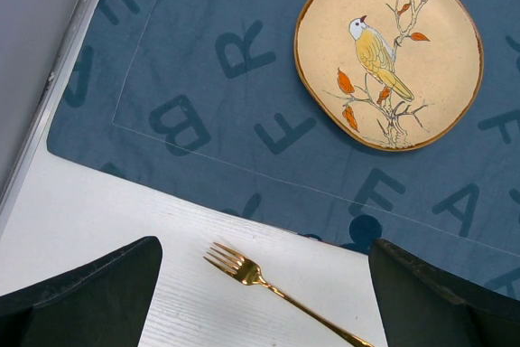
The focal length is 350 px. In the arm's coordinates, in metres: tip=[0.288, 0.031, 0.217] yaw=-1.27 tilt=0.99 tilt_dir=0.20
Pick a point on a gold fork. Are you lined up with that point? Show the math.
Gold fork: pixel (234, 264)
Where the gripper would land if lowered vertically: (240, 242)
Gap right in the image ≈ -0.006 m
Gap up in the image ≈ -0.021 m
Image right, in the arm's axes = (cos(yaw), sin(yaw)) = (cos(-1.27), sin(-1.27)) = (0.296, -0.955)
Image up, in the arm's axes = (-sin(yaw), cos(yaw)) = (0.955, 0.296)
Move = gap right × image right + gap up × image up = -0.006 × (0.296, -0.955) + (-0.021) × (0.955, 0.296) = (-0.022, 0.000) m
Target = tip + move = (0.288, 0.031) + (-0.022, 0.000) = (0.266, 0.031) m
Distance to move = √((-0.022)² + 0.000²) = 0.022 m
Lined up (within 0.02 m)? 0.022 ≥ 0.02, so no
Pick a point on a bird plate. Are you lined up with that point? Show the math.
Bird plate: pixel (388, 54)
Where the gripper would land if lowered vertically: (240, 242)
Gap right in the image ≈ 0.152 m
Gap up in the image ≈ 0.199 m
Image right, in the arm's axes = (cos(yaw), sin(yaw)) = (cos(-1.27), sin(-1.27)) = (0.296, -0.955)
Image up, in the arm's axes = (-sin(yaw), cos(yaw)) = (0.955, 0.296)
Move = gap right × image right + gap up × image up = 0.152 × (0.296, -0.955) + 0.199 × (0.955, 0.296) = (0.235, -0.086) m
Target = tip + move = (0.288, 0.031) + (0.235, -0.086) = (0.523, -0.055) m
Distance to move = √(0.235² + (-0.086)²) = 0.250 m
Lined up (within 0.02 m)? 0.250 ≥ 0.02, so no
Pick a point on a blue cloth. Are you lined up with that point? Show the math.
Blue cloth: pixel (186, 103)
Where the gripper would land if lowered vertically: (240, 242)
Gap right in the image ≈ -0.056 m
Gap up in the image ≈ 0.137 m
Image right, in the arm's axes = (cos(yaw), sin(yaw)) = (cos(-1.27), sin(-1.27)) = (0.296, -0.955)
Image up, in the arm's axes = (-sin(yaw), cos(yaw)) = (0.955, 0.296)
Move = gap right × image right + gap up × image up = -0.056 × (0.296, -0.955) + 0.137 × (0.955, 0.296) = (0.114, 0.094) m
Target = tip + move = (0.288, 0.031) + (0.114, 0.094) = (0.402, 0.125) m
Distance to move = √(0.114² + 0.094²) = 0.148 m
Lined up (within 0.02 m)? 0.148 ≥ 0.02, so no
